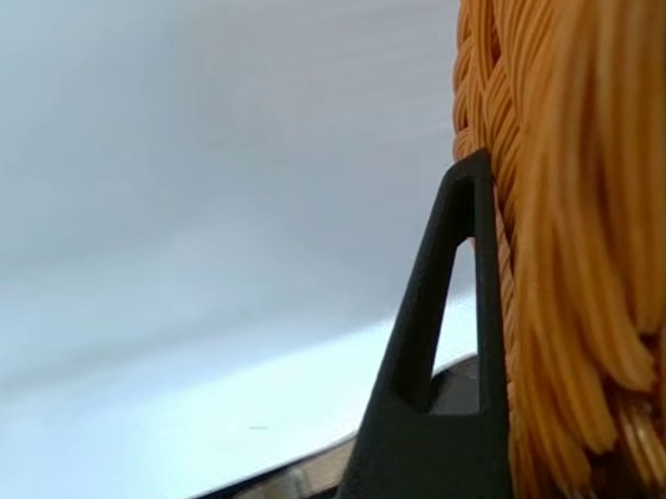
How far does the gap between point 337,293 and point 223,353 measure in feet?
0.14

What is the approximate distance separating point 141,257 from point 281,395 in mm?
81

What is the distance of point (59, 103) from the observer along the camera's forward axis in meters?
0.20

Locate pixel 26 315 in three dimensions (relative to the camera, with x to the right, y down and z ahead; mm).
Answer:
(-84, 18, 238)

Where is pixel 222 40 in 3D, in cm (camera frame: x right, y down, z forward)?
(-2.7, -5.3, 19.9)

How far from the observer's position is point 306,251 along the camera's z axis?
249mm

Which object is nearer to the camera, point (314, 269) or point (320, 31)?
point (320, 31)

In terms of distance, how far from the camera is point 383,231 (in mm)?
251

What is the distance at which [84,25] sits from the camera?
0.19 meters

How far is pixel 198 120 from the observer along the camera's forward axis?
212 millimetres

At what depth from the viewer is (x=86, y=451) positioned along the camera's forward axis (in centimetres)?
27.8

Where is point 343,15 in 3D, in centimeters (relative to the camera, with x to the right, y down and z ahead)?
(0.3, -6.2, 20.2)

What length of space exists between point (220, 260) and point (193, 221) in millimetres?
17

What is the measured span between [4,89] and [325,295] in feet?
0.37

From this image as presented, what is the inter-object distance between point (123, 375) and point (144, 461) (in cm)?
4.3

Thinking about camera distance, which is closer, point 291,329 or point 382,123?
point 382,123

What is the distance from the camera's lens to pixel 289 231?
0.24m

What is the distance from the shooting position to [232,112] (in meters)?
0.21

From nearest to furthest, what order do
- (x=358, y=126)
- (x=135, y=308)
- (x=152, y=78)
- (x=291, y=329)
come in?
(x=152, y=78)
(x=358, y=126)
(x=135, y=308)
(x=291, y=329)

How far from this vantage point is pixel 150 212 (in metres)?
0.23

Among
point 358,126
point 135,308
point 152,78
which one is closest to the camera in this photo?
point 152,78

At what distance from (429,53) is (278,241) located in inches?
2.93

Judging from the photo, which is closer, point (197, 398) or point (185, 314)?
point (185, 314)
